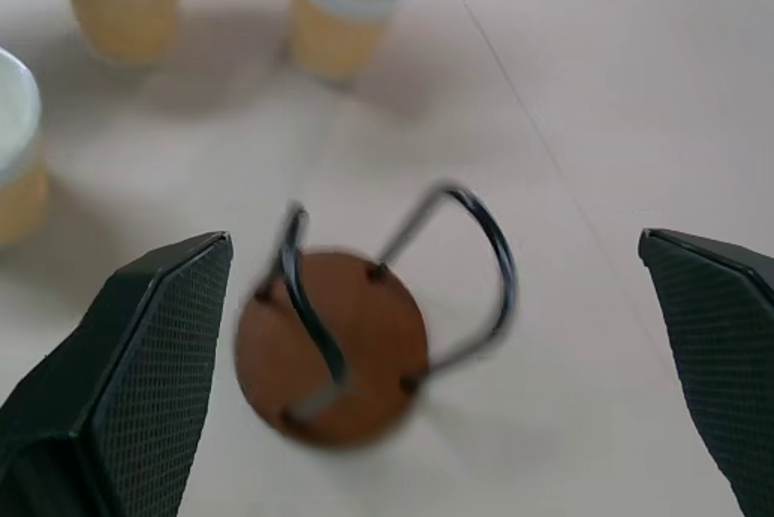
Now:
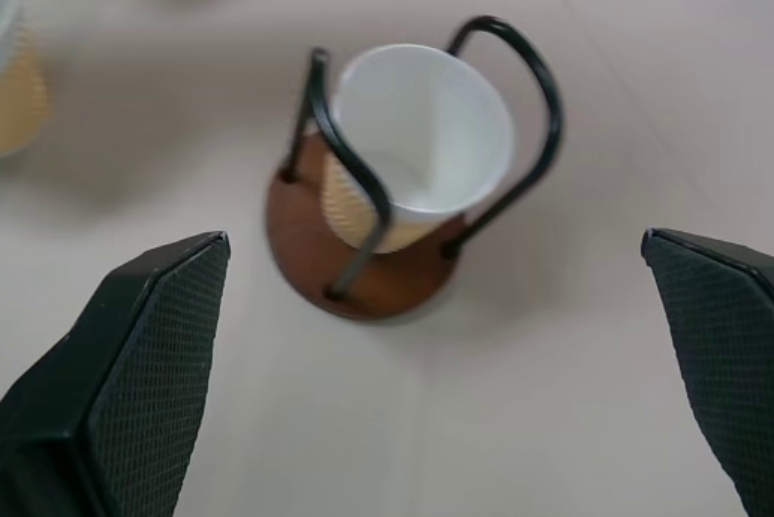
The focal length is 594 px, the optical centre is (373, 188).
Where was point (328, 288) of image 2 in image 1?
[287, 414]
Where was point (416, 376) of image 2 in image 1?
[362, 512]
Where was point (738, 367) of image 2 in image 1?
on the gripper
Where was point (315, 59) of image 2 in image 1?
[296, 216]
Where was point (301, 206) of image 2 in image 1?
[271, 327]
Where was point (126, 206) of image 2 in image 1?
hidden
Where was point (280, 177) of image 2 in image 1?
[256, 295]
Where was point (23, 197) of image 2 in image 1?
[10, 290]
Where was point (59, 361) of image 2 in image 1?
on the gripper
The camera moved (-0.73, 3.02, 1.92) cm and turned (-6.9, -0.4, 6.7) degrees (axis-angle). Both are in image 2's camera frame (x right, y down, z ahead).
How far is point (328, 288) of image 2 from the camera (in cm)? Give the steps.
Same point in image 1: (287, 414)
Lens distortion: small
Corrected for the turn = (287, 414) rotated by (6.9, 0.4, -6.7) degrees = (316, 343)
Disparity in y = 343 - 288 = 55 px
Pixels from centre = 343 - 188 = 155 px
Depth = (focal length * move down - pixels from centre * move ahead) / disparity = (594 * 3.02 - 155 * 1.92) / 55 = (1793.88 - 297.6) / 55 = 1496.28 / 55 = 27.2 cm
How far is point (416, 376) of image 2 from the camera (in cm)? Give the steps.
Same point in image 1: (362, 512)
Lens distortion: small
Corrected for the turn = (362, 512) rotated by (6.9, 0.4, -6.7) degrees = (398, 424)
Disparity in y = 424 - 376 = 48 px
Pixels from centre = 424 - 188 = 236 px
Depth = (focal length * move down - pixels from centre * move ahead) / disparity = (594 * 3.02 - 236 * 1.92) / 48 = (1793.88 - 453.12) / 48 = 1340.76 / 48 = 27.9 cm
